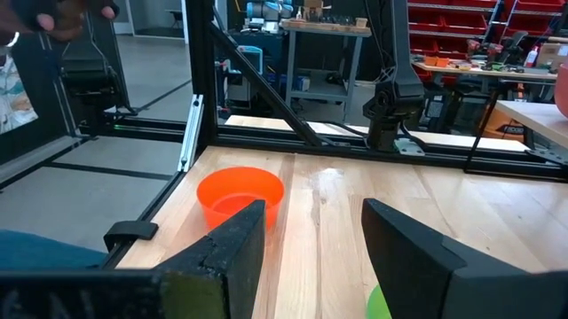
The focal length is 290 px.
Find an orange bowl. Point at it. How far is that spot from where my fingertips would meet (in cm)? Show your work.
Where the fingertips would meet: at (312, 209), depth ≈ 10.9 cm
Orange bowl: at (237, 185), depth ≈ 43.2 cm
Ahead = object depth - fingertip depth = 43.2 - 10.9 = 32.3 cm
Right of the fingertips ≈ -8.2 cm
Down from the fingertips ≈ 1.8 cm
Distance = sqrt(ahead^2 + right^2 + down^2) = sqrt(32.3^2 + (-8.2)^2 + 1.8^2) = 33.4 cm
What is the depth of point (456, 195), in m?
0.478
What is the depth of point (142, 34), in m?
4.342
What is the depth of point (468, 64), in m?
2.622
